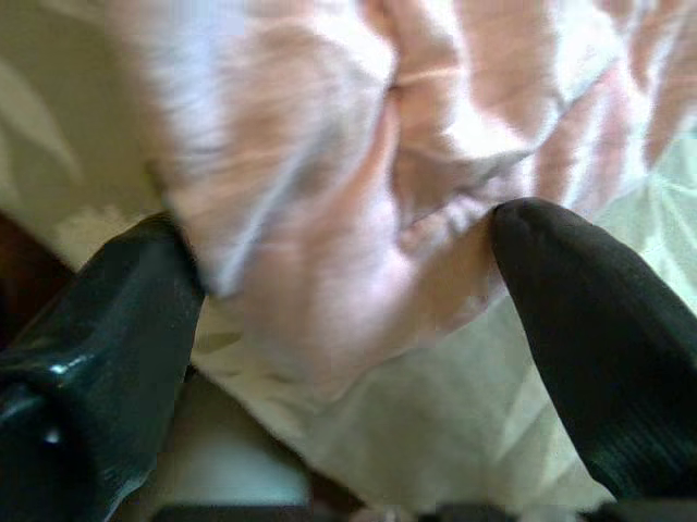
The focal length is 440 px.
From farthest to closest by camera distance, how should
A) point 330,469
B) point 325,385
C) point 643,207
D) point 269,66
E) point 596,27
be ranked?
point 330,469
point 643,207
point 325,385
point 596,27
point 269,66

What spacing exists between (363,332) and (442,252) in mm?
26

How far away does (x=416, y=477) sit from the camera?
0.489ft

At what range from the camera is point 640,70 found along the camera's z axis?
10.1cm

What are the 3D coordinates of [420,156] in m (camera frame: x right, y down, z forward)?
(0.014, -0.019, 0.081)

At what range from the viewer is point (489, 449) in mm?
139

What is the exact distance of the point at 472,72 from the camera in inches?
3.03

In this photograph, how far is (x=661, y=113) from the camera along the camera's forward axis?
0.109 metres

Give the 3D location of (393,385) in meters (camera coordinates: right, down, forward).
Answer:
(0.015, 0.040, 0.133)

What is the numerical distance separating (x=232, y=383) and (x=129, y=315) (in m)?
0.092

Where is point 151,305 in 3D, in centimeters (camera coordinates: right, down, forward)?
(-3.0, 0.7, 6.7)

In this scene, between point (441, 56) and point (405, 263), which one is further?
point (405, 263)

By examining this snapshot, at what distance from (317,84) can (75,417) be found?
56 millimetres

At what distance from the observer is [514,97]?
3.25 inches

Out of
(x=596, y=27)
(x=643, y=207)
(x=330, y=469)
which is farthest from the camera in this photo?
(x=330, y=469)

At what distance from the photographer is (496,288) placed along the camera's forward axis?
0.112 metres

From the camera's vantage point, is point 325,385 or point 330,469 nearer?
point 325,385

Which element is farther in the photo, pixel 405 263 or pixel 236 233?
pixel 405 263

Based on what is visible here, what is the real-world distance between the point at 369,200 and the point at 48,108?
0.091 meters

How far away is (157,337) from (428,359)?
82 millimetres

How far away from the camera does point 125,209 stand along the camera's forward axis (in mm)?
121

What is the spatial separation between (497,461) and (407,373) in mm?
45

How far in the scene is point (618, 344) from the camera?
0.206 feet
